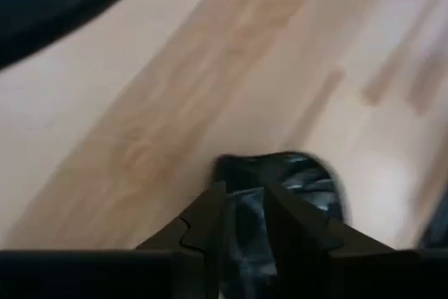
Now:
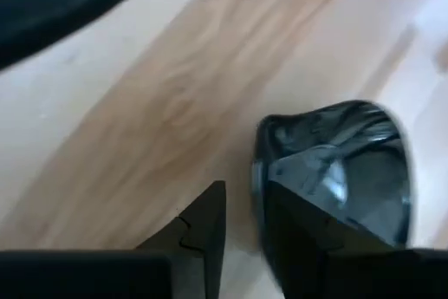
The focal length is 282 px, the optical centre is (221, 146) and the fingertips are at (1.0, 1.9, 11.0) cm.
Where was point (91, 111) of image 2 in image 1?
[62, 162]
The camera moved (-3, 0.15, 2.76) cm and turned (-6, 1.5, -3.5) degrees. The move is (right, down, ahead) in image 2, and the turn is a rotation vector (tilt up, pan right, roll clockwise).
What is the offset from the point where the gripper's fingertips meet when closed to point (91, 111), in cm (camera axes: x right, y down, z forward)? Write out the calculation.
In image 1: (62, 162)
Lens distortion: small
Corrected for the turn = (62, 162) rotated by (6, -1.5, 3.5) degrees = (52, 122)
Shift in x = 52 - 91 = -39 px
Pixels from centre = 52 - 221 = -169 px
Depth = (focal length * move right - pixels from centre * move ahead) / shift = (282 * (-3) - (-169) * 2.76) / (-39) = (-846 - (-466.44)) / (-39) = -379.56 / (-39) = 9.7 cm
Right of the camera = (x - centre x) * depth / focal length = (91 - 221) * 9.7 / 282 = -4.5 cm
Down from the camera = (y - centre y) * depth / focal length = (111 - 146) * 9.7 / 282 = -1.2 cm
Offset = (right, down, depth) - fingertips = (-4.5, -1.2, 9.7) - (1.0, 1.9, 11.0) = (-5.5, -3.1, -1.3) cm
Between the fingers? no
